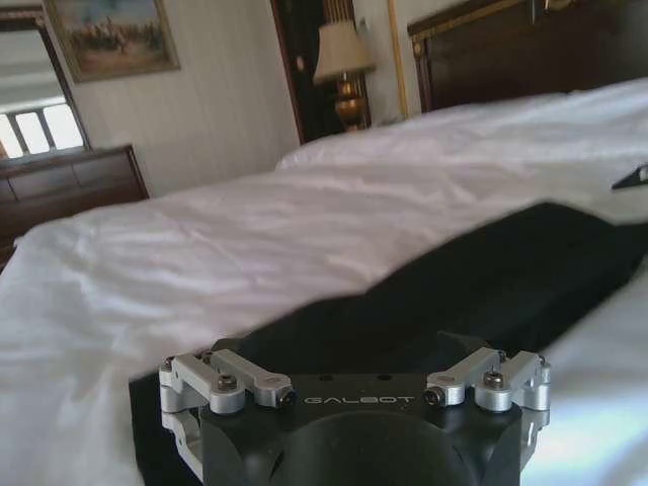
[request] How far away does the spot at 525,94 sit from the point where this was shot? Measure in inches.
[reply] 72.8 in
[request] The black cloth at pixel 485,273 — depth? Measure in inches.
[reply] 15.0 in
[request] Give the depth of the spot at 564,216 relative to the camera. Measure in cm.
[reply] 46.3 cm
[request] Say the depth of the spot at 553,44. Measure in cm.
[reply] 170.4 cm
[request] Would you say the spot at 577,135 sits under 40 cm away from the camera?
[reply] no
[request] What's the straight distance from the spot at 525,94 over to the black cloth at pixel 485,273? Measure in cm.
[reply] 181.9 cm
